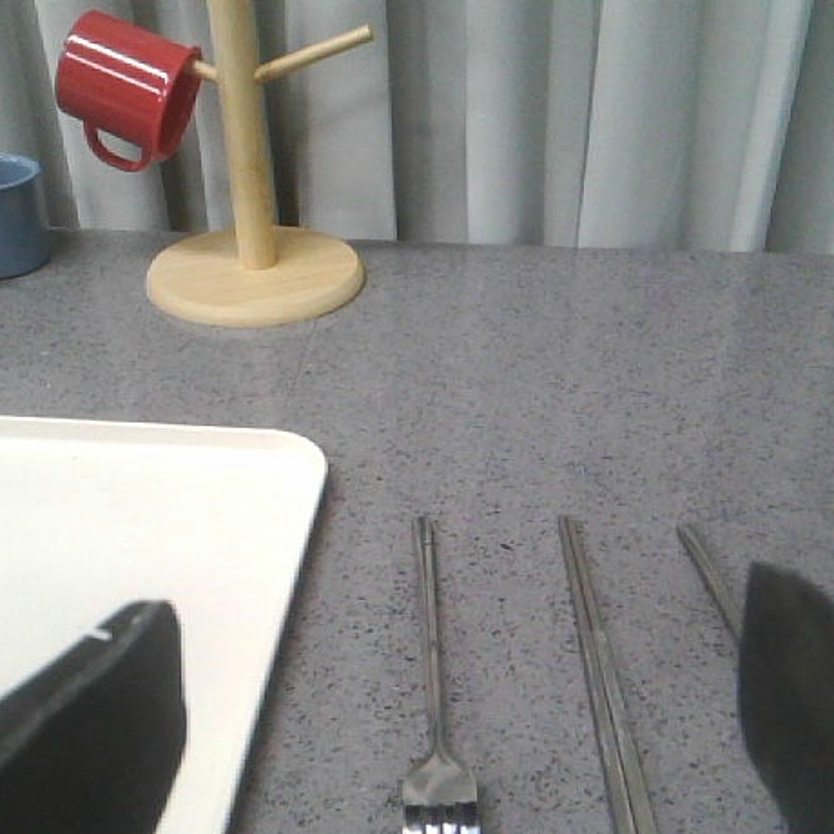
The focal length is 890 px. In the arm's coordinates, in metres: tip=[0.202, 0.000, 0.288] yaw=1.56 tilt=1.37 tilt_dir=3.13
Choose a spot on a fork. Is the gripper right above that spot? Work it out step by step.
Fork: pixel (439, 789)
Spot straight below the gripper: below the image
Error right in the image ≈ -0.013 m
Error up in the image ≈ 0.102 m
Image right, in the arm's axes = (cos(yaw), sin(yaw)) = (cos(1.56), sin(1.56)) = (0.011, 1.000)
Image up, in the arm's axes = (-sin(yaw), cos(yaw)) = (-1.000, 0.011)
Move = error right × image right + error up × image up = -0.013 × (0.011, 1.000) + 0.102 × (-1.000, 0.011) = (-0.102, -0.012) m
Target = tip + move = (0.202, 0.000) + (-0.102, -0.012) = (0.100, -0.012) m
Length of the move = √((-0.102)² + (-0.012)²) = 0.103 m
Lined up (within 0.02 m)? 0.103 ≥ 0.02, so no
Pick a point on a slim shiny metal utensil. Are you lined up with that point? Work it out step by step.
Slim shiny metal utensil: pixel (635, 829)
Spot straight below the gripper: below the image
Error right in the image ≈ 0.050 m
Error up in the image ≈ 0.094 m
Image right, in the arm's axes = (cos(yaw), sin(yaw)) = (cos(1.56), sin(1.56)) = (0.011, 1.000)
Image up, in the arm's axes = (-sin(yaw), cos(yaw)) = (-1.000, 0.011)
Move = error right × image right + error up × image up = 0.050 × (0.011, 1.000) + 0.094 × (-1.000, 0.011) = (-0.093, 0.051) m
Target = tip + move = (0.202, 0.000) + (-0.093, 0.051) = (0.109, 0.051) m
Length of the move = √((-0.093)² + 0.051²) = 0.106 m
Lined up (within 0.02 m)? 0.106 ≥ 0.02, so no
